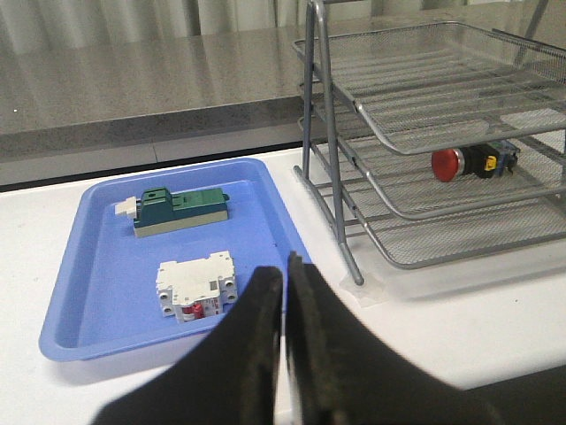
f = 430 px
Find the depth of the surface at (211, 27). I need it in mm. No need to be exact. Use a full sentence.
The depth at the surface at (211, 27) is 1237 millimeters.

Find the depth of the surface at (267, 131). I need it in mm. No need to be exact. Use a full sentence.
Measured from the camera, the surface at (267, 131) is 740 millimeters away.

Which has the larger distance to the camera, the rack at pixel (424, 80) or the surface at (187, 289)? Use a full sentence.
In terms of distance to the camera, between the rack at pixel (424, 80) and the surface at (187, 289) the larger belongs to the rack at pixel (424, 80).

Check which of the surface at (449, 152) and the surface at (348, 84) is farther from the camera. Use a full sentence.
Comparing the surface at (348, 84) and the surface at (449, 152), the more distant object is the surface at (348, 84).

